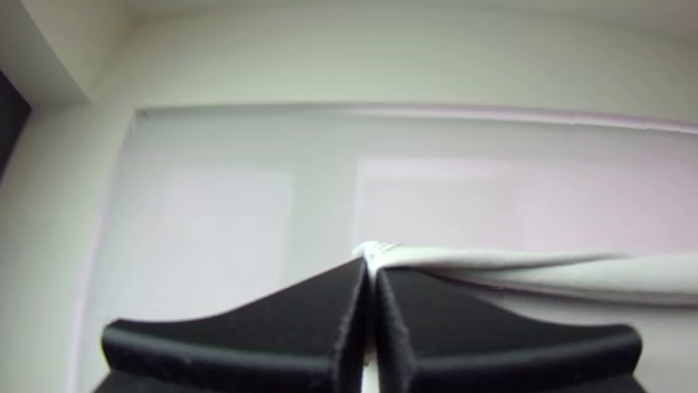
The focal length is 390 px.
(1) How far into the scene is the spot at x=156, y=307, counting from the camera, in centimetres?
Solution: about 70 centimetres
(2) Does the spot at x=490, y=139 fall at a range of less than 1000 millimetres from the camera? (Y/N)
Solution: Y
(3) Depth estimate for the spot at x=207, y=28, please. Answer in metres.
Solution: about 1.01 metres
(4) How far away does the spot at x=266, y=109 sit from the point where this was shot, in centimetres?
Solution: about 87 centimetres
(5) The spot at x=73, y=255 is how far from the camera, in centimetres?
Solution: about 77 centimetres
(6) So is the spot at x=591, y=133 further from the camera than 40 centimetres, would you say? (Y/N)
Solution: Y
